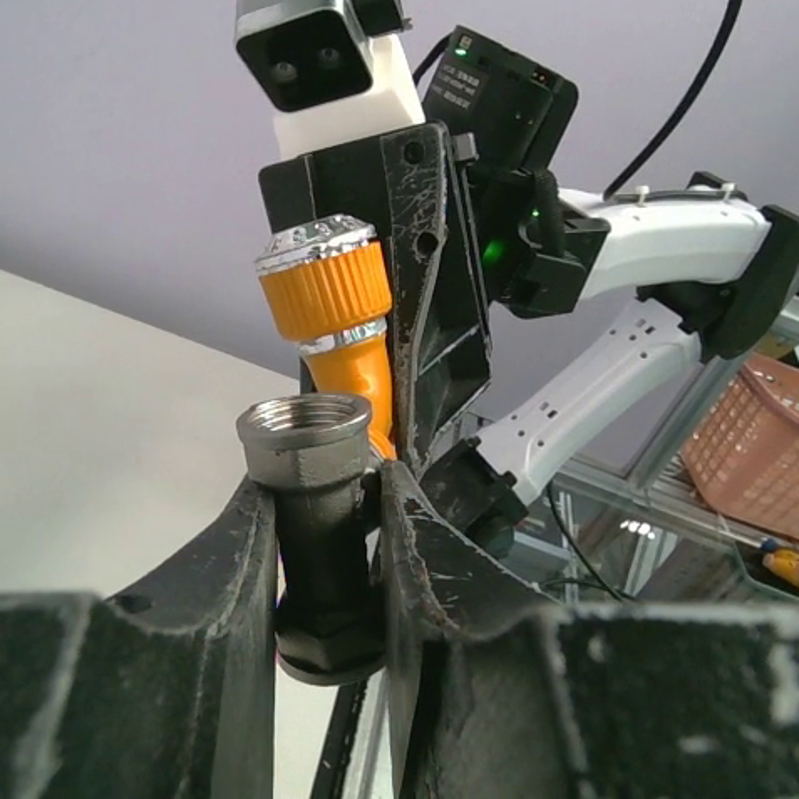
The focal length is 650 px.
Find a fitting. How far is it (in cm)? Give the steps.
Position in the image: (307, 446)
Edge pixels: (302, 396), (318, 684)
Apparent size = sqrt((318 - 302)^2 + (684 - 396)^2) = 288 px
True size: about 5.6 cm
Distance = focal length * true size / apparent size = 650 * 5.6 / 288 = 12.6 cm
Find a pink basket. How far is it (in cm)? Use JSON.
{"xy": [779, 456], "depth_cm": 77.6}
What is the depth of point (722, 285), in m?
0.49
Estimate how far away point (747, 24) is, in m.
0.61
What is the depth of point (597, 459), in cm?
87.2
